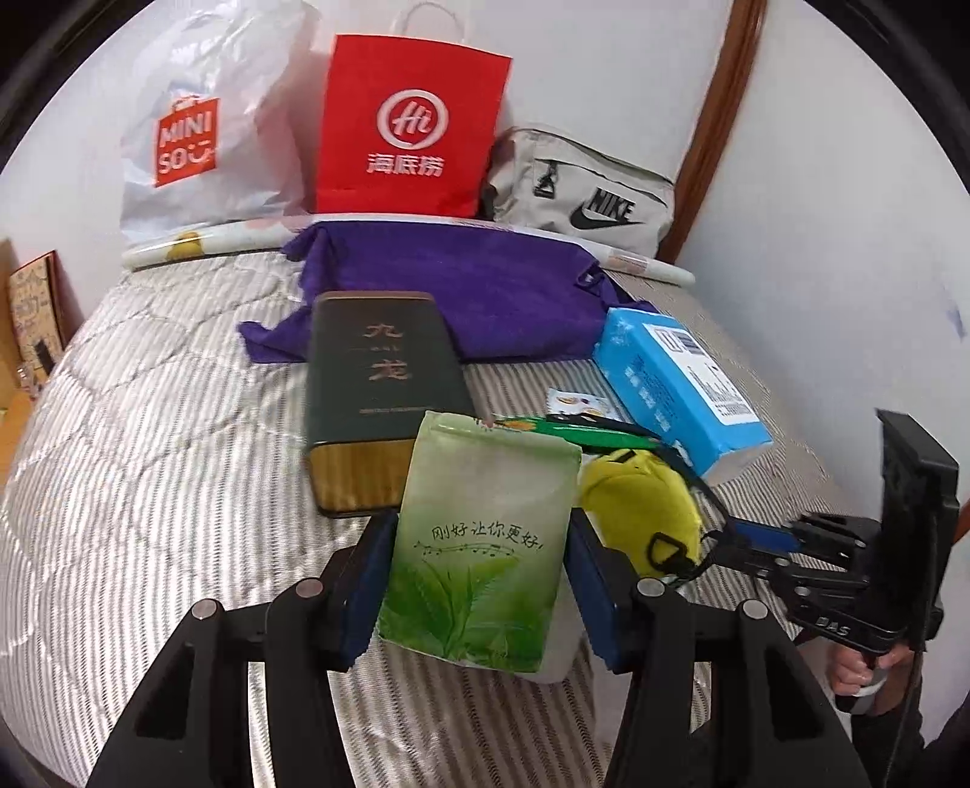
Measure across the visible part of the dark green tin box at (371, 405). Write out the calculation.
True size ≈ 7.5 cm
Edge pixels: (305, 405), (473, 405)
Apparent size = 473 - 305 = 168 px
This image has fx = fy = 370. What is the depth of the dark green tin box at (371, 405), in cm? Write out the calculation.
Depth = focal length · true size / apparent size = 370 · 7.5 / 168 = 16.5 cm
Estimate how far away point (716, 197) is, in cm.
57.4
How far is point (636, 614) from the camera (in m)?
0.07
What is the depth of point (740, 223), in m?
0.54
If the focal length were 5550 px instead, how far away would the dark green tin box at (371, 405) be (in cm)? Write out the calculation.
Depth = focal length · true size / apparent size = 5550 · 7.5 / 168 = 247.8 cm
